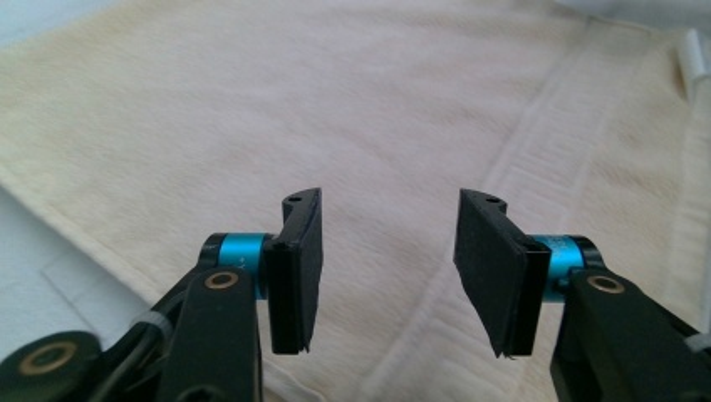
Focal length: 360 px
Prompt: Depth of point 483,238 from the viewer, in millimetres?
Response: 88

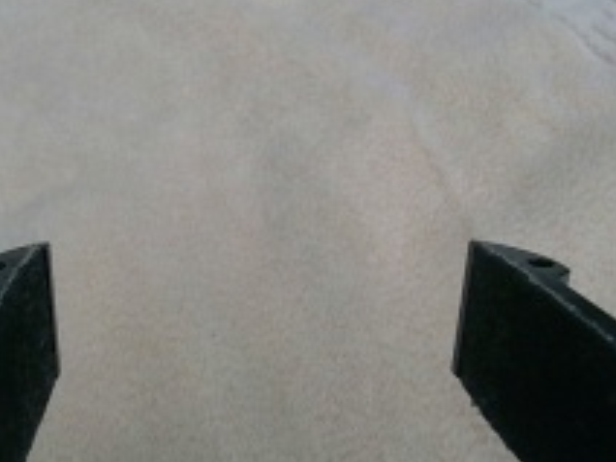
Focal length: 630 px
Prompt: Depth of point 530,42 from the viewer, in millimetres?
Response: 264

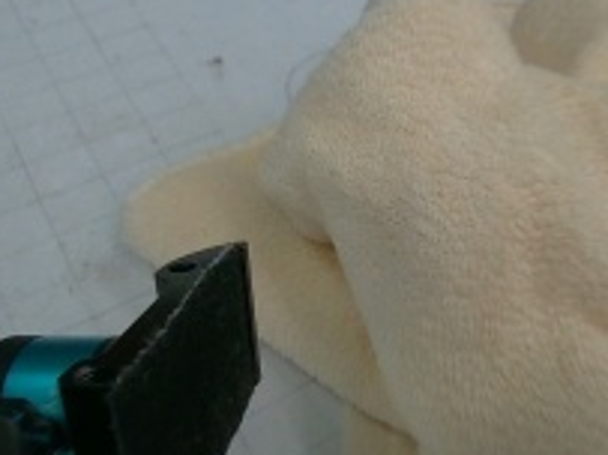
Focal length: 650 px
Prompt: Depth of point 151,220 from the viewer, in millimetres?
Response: 234

